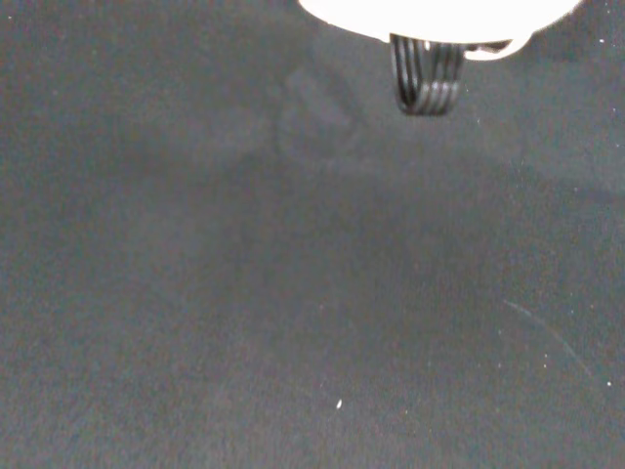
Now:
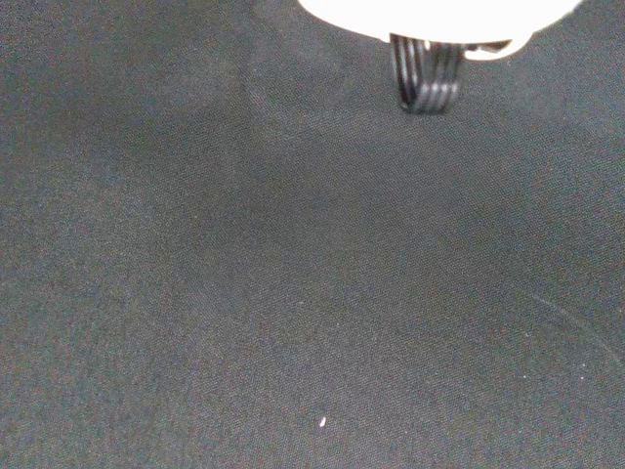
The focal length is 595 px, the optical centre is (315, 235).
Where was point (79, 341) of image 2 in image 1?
[141, 339]
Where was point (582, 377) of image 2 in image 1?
[545, 365]
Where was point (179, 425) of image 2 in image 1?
[222, 408]
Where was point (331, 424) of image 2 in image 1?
[346, 406]
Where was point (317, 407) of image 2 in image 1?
[335, 393]
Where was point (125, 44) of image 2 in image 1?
[183, 105]
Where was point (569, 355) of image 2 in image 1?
[534, 348]
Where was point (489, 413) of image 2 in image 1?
[473, 396]
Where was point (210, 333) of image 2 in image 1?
[248, 332]
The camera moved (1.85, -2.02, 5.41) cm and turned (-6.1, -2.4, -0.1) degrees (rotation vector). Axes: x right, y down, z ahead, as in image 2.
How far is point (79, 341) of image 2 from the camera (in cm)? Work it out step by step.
In image 1: (141, 339)
Lens distortion: small
Without the rotation = (141, 339) rotated by (6.1, 2.4, 0.1) degrees = (170, 274)
Shift in x = 170 - 79 = 91 px
Pixels from centre = 170 - 315 = -145 px
Depth = (focal length · move right - pixels from centre · move ahead) / shift = (595 · 1.85 - (-145) · 5.41) / 91 = (1100.75 - (-784.45)) / 91 = 1885.2 / 91 = 20.7 cm
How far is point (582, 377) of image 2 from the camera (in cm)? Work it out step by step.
In image 1: (545, 365)
Lens distortion: small
Without the rotation = (545, 365) rotated by (6.1, 2.4, 0.1) degrees = (570, 302)
Shift in y = 302 - 377 = -75 px
Pixels from centre = 302 - 235 = 67 px
Depth = (focal length · move down - pixels from centre · move ahead) / shift = (595 · (-2.02) - 67 · 5.41) / (-75) = (-1201.9 - 362.47) / (-75) = -1564.37 / (-75) = 20.9 cm
